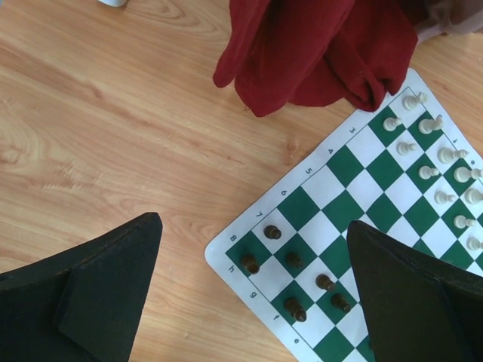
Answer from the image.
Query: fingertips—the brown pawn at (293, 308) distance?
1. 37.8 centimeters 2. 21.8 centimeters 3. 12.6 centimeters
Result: 2. 21.8 centimeters
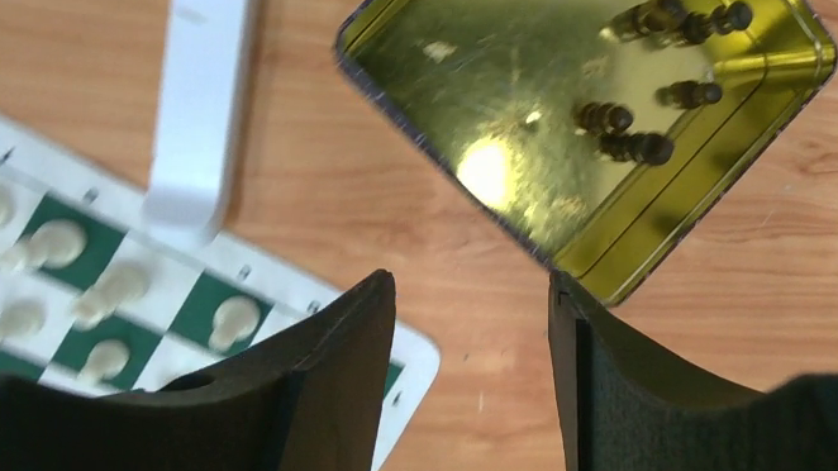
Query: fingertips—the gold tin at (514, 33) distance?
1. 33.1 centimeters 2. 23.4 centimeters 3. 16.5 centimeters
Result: 3. 16.5 centimeters
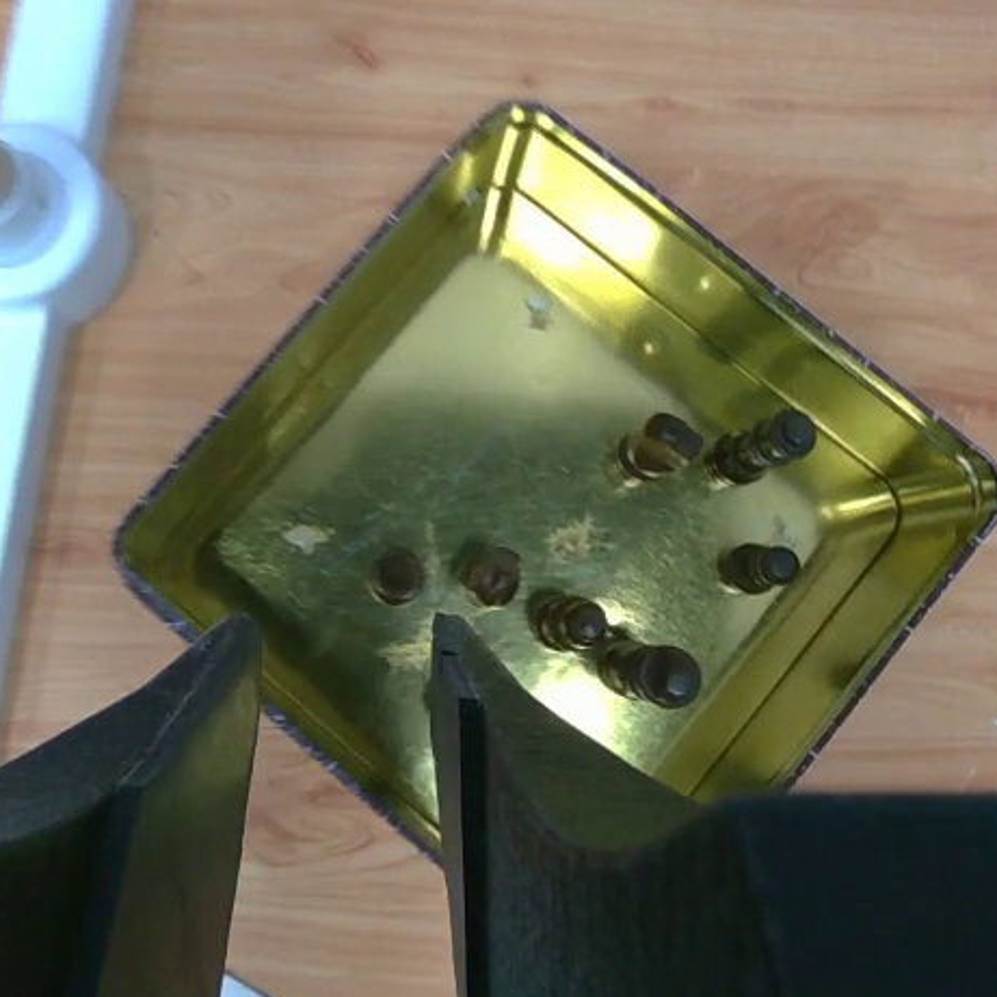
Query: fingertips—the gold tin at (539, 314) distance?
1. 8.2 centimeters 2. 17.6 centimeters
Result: 2. 17.6 centimeters
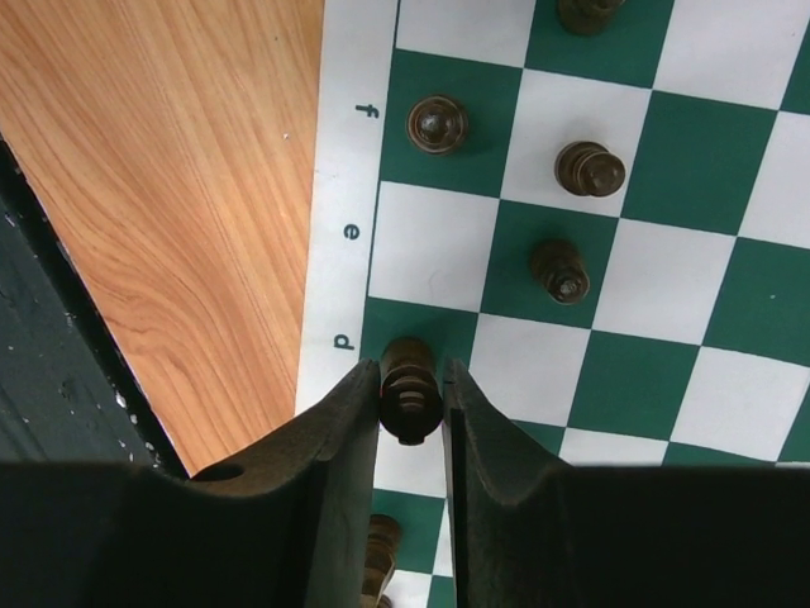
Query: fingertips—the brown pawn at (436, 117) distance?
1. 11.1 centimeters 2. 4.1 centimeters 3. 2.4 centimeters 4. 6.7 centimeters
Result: 4. 6.7 centimeters
